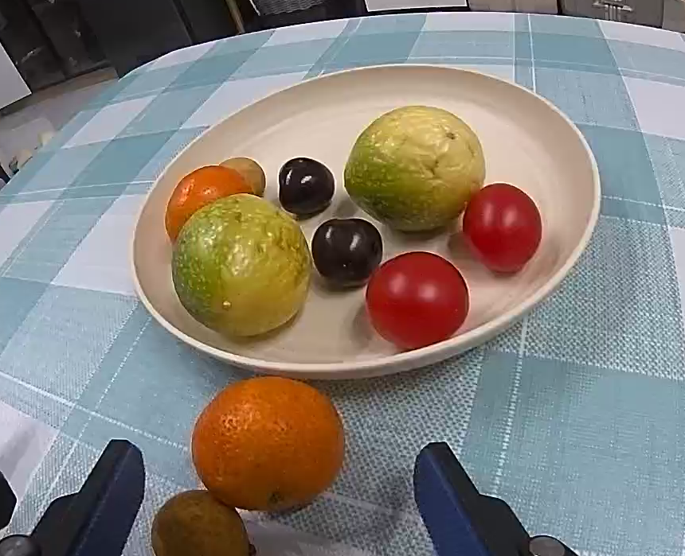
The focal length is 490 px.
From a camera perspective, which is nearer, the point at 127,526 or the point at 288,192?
the point at 127,526

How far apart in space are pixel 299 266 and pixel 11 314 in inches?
7.63

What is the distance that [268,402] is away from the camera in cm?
11.5

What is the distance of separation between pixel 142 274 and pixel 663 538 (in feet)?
0.67

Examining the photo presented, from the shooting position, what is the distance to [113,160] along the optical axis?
0.33 meters

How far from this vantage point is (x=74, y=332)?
21.0 cm

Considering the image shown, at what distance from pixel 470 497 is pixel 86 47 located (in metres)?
2.61

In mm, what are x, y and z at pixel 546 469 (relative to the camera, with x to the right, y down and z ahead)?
(61, 53, 125)

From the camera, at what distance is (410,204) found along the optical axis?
6.68 inches

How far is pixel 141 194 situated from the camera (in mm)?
282

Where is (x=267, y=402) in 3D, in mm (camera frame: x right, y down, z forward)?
(-18, 30, 115)

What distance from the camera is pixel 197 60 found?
45.1 cm

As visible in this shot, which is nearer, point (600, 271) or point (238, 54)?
point (600, 271)

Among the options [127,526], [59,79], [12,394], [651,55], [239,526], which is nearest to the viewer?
[127,526]

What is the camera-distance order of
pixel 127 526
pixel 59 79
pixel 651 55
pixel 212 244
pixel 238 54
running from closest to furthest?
pixel 127 526 < pixel 212 244 < pixel 651 55 < pixel 238 54 < pixel 59 79

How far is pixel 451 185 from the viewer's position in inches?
6.50

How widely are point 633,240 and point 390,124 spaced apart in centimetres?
10.8

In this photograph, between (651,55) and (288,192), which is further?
(651,55)

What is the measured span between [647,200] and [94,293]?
27.1cm

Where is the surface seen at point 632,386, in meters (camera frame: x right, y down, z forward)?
(0.095, 0.032, 0.135)

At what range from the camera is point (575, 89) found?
0.26 meters

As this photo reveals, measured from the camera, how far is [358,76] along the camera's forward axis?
26.3 centimetres

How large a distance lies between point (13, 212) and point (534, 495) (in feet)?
1.32
